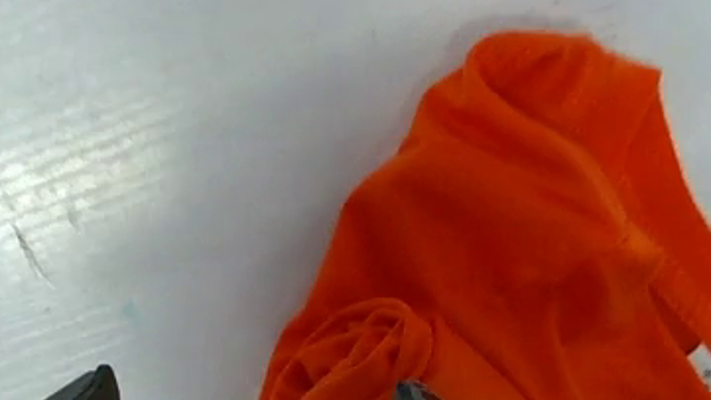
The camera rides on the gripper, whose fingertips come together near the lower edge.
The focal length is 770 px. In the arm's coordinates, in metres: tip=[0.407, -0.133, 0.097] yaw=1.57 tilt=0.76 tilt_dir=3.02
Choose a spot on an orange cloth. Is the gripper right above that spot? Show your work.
Orange cloth: pixel (528, 266)
Spot straight below the gripper: (234, 326)
Error right in the picture ≈ 0.083 m
Error up in the picture ≈ 0.019 m
Picture right, in the arm's axes = (cos(yaw), sin(yaw)) = (cos(1.57), sin(1.57)) = (0.001, 1.000)
Picture up, in the arm's axes = (-sin(yaw), cos(yaw)) = (-1.000, 0.001)
Move = error right · picture right + error up · picture up = 0.083 · (0.001, 1.000) + 0.019 · (-1.000, 0.001) = (-0.019, 0.083) m
Target = tip + move = (0.407, -0.133) + (-0.019, 0.083) = (0.388, -0.050) m
Length of the move = √((-0.019)² + 0.083²) = 0.085 m
Lined up (within 0.02 m)? 0.085 ≥ 0.02, so no
